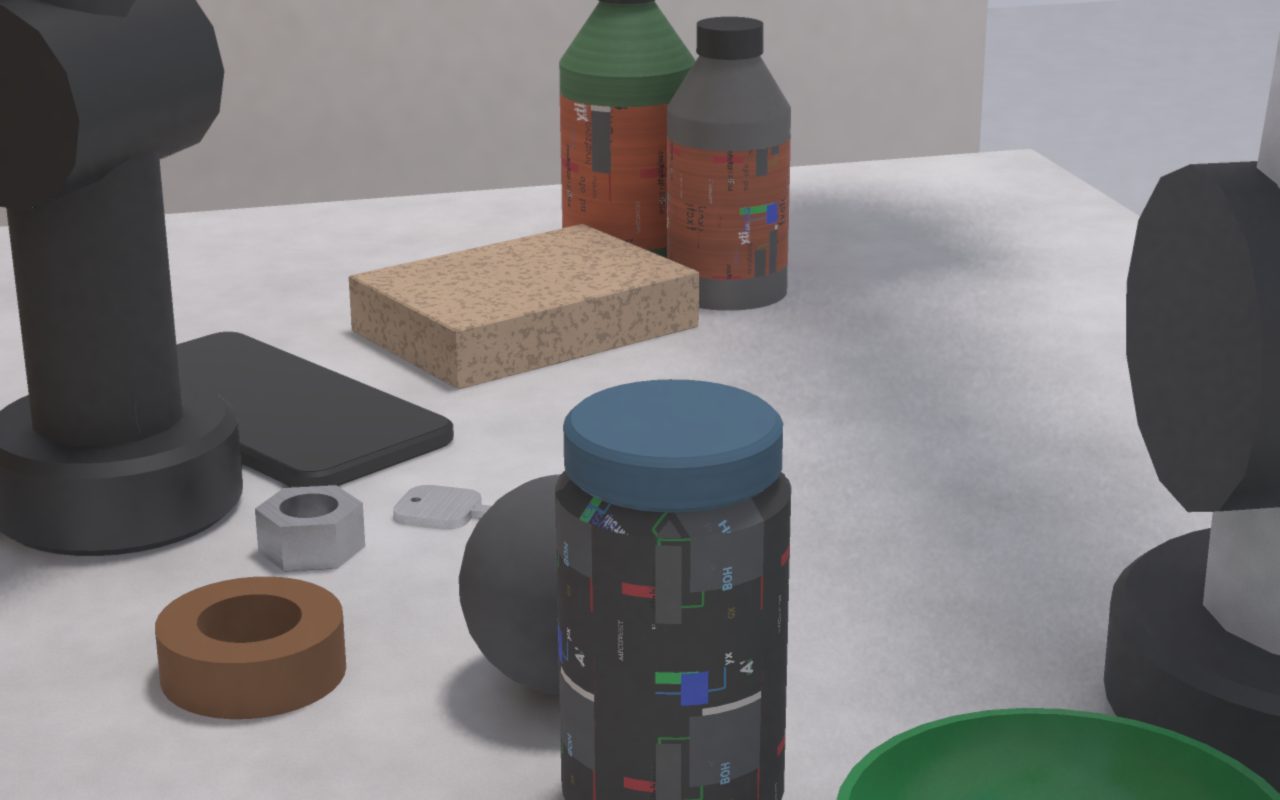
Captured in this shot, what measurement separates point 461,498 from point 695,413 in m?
0.24

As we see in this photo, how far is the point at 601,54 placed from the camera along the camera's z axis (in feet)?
3.23

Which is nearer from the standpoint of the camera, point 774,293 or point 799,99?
point 774,293

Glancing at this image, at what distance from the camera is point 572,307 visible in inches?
35.81

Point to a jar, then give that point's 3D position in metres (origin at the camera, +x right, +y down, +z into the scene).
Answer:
(673, 594), at (0.008, 0.049, 0.539)

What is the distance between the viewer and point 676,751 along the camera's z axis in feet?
1.82

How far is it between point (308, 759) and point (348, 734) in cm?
1.7

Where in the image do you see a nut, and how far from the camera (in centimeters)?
(310,528), 72.7 centimeters

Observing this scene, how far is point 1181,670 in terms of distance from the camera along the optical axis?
599 mm

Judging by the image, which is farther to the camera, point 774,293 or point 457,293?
point 774,293

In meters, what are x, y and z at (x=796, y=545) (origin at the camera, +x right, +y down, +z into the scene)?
(0.055, 0.051, 0.749)

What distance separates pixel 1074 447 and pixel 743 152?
214 millimetres

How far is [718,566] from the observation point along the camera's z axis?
1.767 feet

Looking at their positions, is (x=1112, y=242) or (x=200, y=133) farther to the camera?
(x=1112, y=242)

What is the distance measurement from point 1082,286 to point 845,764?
0.45 meters

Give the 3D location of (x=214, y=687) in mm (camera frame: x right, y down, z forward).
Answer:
(-126, 85, 638)

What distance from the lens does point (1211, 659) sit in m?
0.60

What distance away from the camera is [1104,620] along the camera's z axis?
0.70 meters

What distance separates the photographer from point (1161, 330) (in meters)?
0.61
